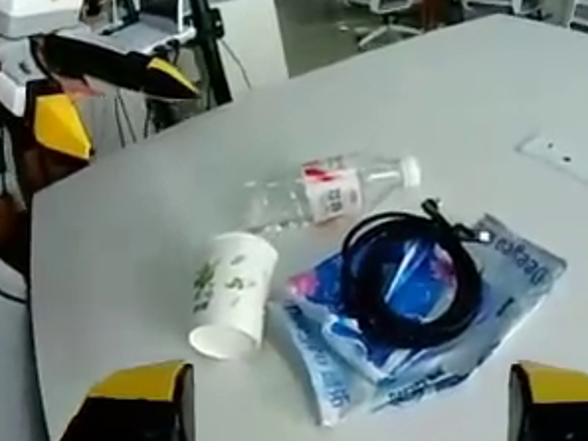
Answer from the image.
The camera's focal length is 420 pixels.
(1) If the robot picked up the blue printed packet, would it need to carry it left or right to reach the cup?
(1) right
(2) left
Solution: 2
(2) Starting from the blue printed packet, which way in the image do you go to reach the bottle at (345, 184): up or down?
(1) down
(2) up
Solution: 2
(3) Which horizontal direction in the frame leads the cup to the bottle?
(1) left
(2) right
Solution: 2
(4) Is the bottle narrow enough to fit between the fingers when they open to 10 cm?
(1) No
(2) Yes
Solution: 2
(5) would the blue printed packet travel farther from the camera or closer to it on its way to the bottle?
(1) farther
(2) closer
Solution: 1
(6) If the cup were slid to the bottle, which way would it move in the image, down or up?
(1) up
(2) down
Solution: 1
